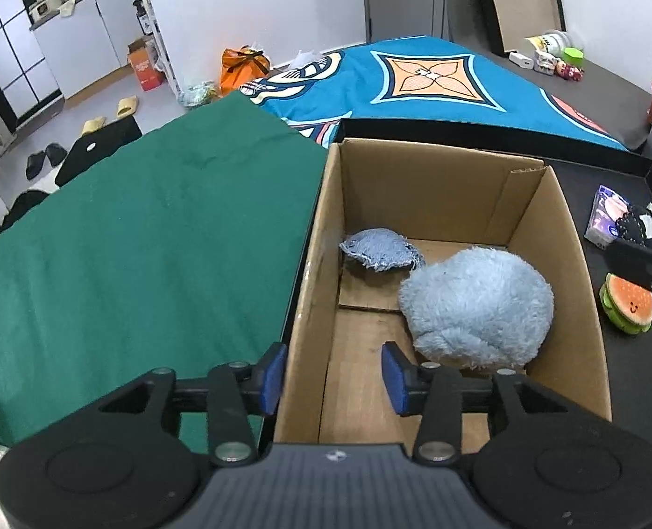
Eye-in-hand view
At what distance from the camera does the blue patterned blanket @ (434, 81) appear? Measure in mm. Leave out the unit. 448
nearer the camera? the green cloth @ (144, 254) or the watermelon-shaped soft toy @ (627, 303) watermelon-shaped soft toy
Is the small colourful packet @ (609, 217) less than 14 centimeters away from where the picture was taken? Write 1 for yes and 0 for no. 0
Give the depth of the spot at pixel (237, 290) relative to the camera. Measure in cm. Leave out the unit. 28.7
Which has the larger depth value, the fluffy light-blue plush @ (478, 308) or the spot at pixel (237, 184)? spot at pixel (237, 184)
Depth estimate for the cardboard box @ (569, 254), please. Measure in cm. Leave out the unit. 16.2
